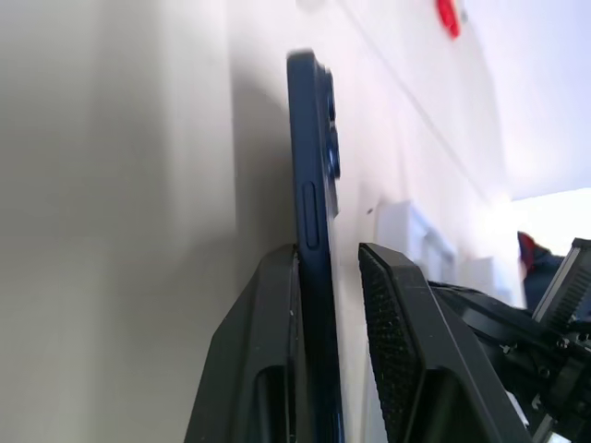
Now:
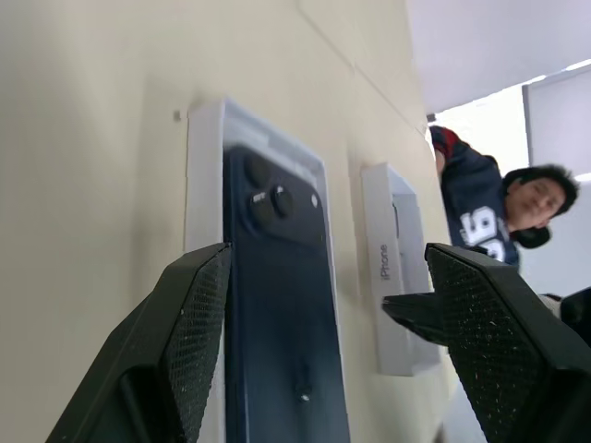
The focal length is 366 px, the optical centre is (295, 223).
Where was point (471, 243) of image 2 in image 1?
hidden
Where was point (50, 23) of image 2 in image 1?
hidden
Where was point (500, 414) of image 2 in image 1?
on the gripper
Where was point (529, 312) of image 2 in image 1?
on the gripper
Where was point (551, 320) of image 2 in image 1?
on the gripper
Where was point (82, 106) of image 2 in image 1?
hidden
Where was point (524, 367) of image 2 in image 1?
on the gripper
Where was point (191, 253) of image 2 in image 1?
on the gripper
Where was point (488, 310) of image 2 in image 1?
on the gripper
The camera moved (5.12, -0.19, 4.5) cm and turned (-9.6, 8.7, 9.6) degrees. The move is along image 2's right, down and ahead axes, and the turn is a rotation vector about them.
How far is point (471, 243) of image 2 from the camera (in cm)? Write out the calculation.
In image 1: hidden, so can't triangulate
Estimated depth ≈ 110.5 cm
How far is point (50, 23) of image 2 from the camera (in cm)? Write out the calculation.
In image 1: hidden, so can't triangulate
Estimated depth ≈ 11.8 cm
